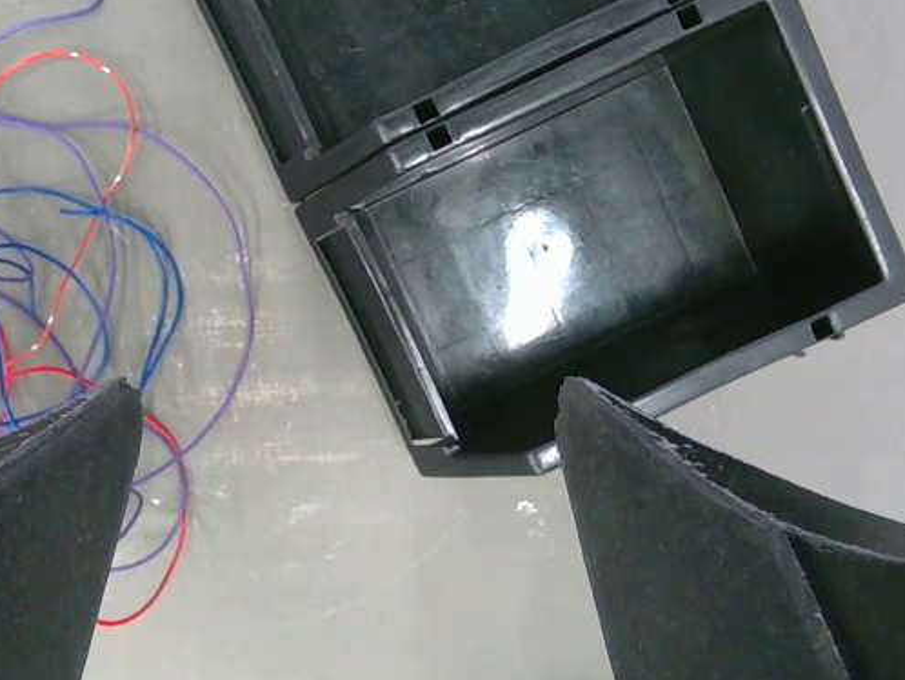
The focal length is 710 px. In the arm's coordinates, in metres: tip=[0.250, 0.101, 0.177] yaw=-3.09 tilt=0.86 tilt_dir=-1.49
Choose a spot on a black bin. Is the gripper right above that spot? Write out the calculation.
Black bin: pixel (649, 222)
Where the gripper would land: (362, 344)
Error right in the picture ≈ 0.123 m
Error up in the picture ≈ 0.051 m
Picture right, in the arm's axes = (cos(yaw), sin(yaw)) = (cos(-3.09), sin(-3.09)) = (-0.999, -0.052)
Picture up, in the arm's axes = (-sin(yaw), cos(yaw)) = (0.052, -0.999)
Move = error right × picture right + error up × picture up = 0.123 × (-0.999, -0.052) + 0.051 × (0.052, -0.999) = (-0.120, -0.057) m
New position = tip + move = (0.250, 0.101) + (-0.120, -0.057) = (0.130, 0.044) m
Length of the move = √((-0.120)² + (-0.057)²) = 0.133 m
Lined up (within 0.02 m)? 0.133 ≥ 0.02, so no
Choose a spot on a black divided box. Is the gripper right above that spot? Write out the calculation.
Black divided box: pixel (556, 131)
Where the gripper would land: (362, 344)
Error right in the picture ≈ 0.082 m
Error up in the picture ≈ 0.089 m
Picture right, in the arm's axes = (cos(yaw), sin(yaw)) = (cos(-3.09), sin(-3.09)) = (-0.999, -0.052)
Picture up, in the arm's axes = (-sin(yaw), cos(yaw)) = (0.052, -0.999)
Move = error right × picture right + error up × picture up = 0.082 × (-0.999, -0.052) + 0.089 × (0.052, -0.999) = (-0.077, -0.093) m
New position = tip + move = (0.250, 0.101) + (-0.077, -0.093) = (0.173, 0.008) m
Length of the move = √((-0.077)² + (-0.093)²) = 0.121 m
Lined up (within 0.02 m)? 0.121 ≥ 0.02, so no
